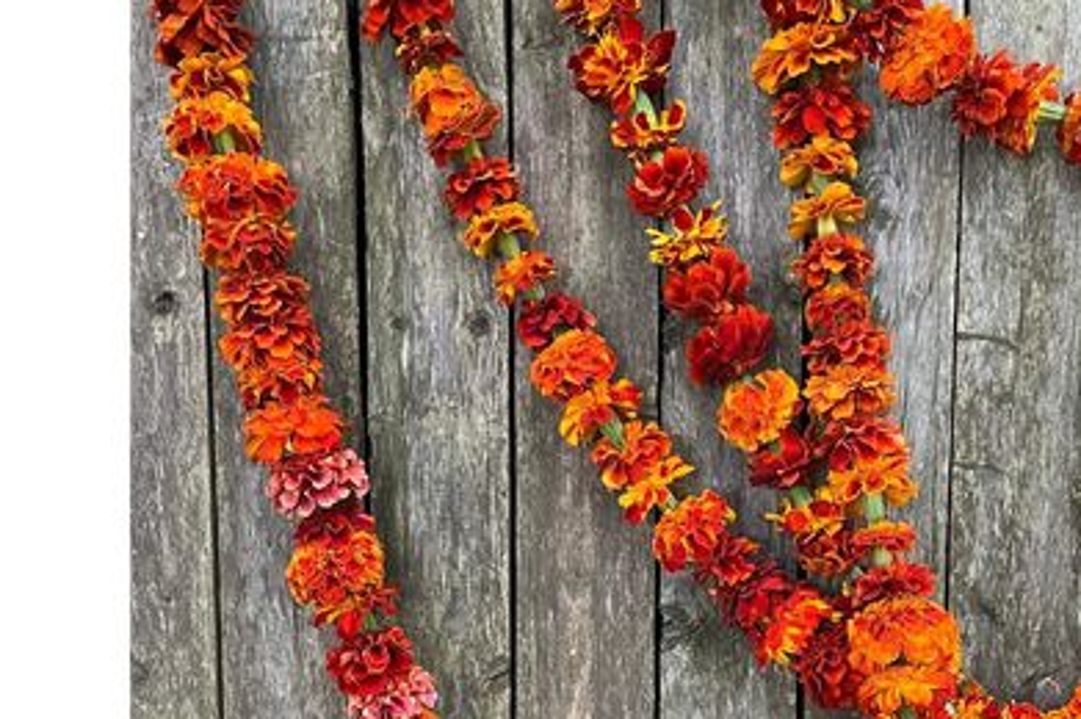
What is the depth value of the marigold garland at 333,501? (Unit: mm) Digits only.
912
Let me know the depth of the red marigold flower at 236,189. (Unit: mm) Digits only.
905
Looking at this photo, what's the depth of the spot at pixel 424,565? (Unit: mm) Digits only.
951
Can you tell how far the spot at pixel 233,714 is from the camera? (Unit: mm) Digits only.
958
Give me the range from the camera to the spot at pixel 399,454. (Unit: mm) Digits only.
945
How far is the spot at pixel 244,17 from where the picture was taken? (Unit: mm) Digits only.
938
